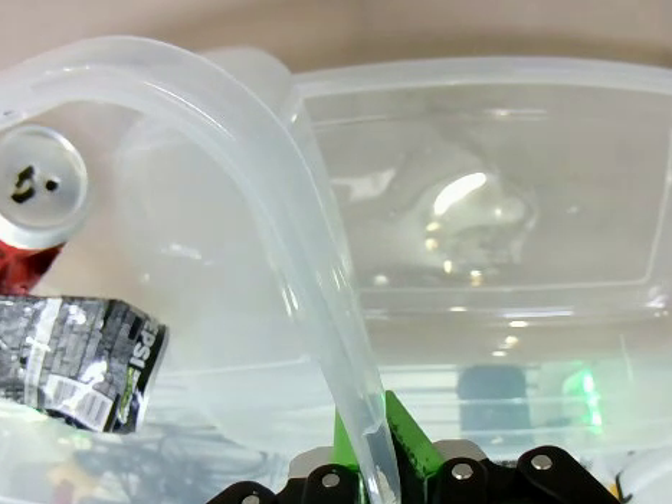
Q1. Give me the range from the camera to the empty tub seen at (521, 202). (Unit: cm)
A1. Roughly 29.7 centimeters.

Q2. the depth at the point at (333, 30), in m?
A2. Roughly 0.261 meters from the viewpoint.

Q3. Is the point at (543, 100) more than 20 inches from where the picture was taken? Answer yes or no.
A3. No.

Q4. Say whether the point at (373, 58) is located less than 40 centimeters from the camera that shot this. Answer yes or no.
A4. Yes.

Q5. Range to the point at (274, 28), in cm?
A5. Roughly 26.4 centimeters.

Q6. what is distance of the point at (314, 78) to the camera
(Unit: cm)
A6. Around 27.6 centimeters.

